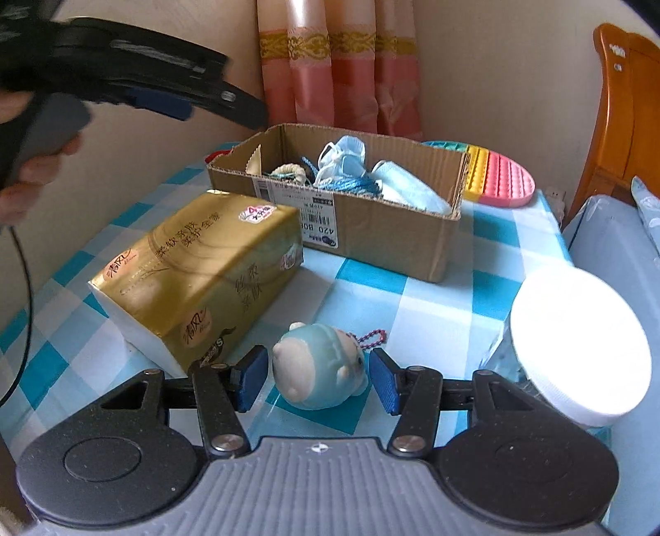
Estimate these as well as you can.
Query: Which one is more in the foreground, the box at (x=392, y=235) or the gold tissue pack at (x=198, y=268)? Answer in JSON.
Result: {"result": "gold tissue pack"}
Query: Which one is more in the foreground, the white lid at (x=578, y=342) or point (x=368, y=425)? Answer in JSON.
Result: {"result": "white lid at (x=578, y=342)"}
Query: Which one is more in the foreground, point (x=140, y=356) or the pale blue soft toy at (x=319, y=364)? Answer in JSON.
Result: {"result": "pale blue soft toy at (x=319, y=364)"}
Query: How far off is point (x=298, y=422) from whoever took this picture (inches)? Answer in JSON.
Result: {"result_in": 6.4}
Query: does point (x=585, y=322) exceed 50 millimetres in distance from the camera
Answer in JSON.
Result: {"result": true}
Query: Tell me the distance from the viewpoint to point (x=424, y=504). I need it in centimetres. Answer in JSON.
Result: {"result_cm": 4.0}
